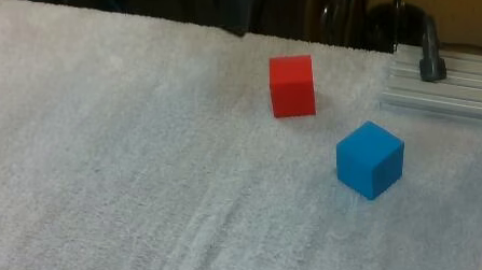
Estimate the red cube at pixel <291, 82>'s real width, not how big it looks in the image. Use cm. The red cube at pixel <291, 82>: about 3.7 centimeters.
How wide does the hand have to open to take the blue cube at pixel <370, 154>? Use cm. Maybe 5.4 centimeters.
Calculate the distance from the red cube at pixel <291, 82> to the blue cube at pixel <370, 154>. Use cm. approx 10.7 centimeters
